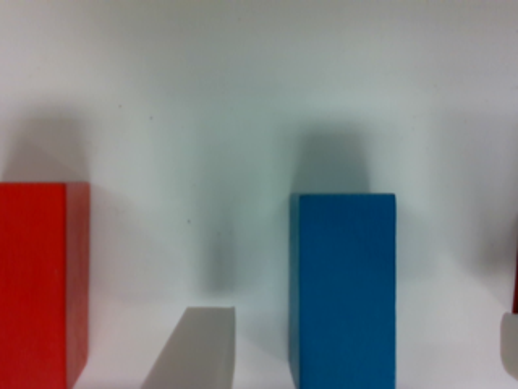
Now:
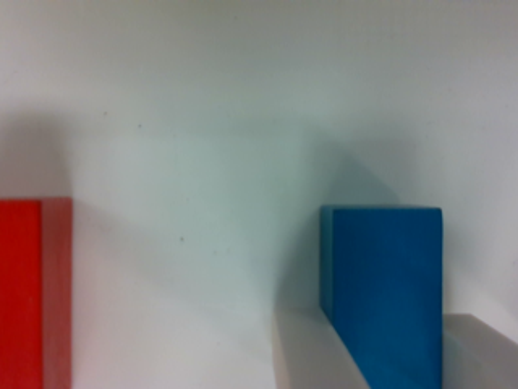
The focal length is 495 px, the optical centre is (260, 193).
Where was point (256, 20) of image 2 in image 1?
[258, 21]
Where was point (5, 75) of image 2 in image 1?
[29, 70]
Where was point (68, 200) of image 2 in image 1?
[87, 184]
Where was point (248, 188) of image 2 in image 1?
[249, 176]
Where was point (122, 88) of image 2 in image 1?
[135, 83]
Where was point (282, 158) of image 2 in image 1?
[281, 148]
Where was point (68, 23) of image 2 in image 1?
[87, 23]
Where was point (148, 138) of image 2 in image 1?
[158, 129]
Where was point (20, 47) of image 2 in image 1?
[42, 45]
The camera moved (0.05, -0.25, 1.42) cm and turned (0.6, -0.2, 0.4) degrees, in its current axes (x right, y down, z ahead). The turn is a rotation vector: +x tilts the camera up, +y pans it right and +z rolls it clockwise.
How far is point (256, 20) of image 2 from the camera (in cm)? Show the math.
Match in image 1: (258, 21)
Lens distortion: small
With the camera's turn undone = (258, 21) rotated by (-0.6, 0.2, -0.4) degrees = (259, 27)
Parallax in y = 27 - 20 = 7 px, too small to triangulate
Depth by eye ≈ 14.6 cm
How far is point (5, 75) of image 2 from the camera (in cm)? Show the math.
Match in image 1: (29, 70)
Lens distortion: small
With the camera's turn undone = (29, 70) rotated by (-0.6, 0.2, -0.4) degrees = (31, 77)
Parallax in x = 31 - 5 = 26 px
Pixels from centre = 31 - 260 = -229 px
Depth = (focal length × move right - pixels from centre × move ahead) / parallax = (495 × 0.05 - (-229) × 1.42) / 26 = (24.75 - (-325.18)) / 26 = 349.93 / 26 = 13.5 cm
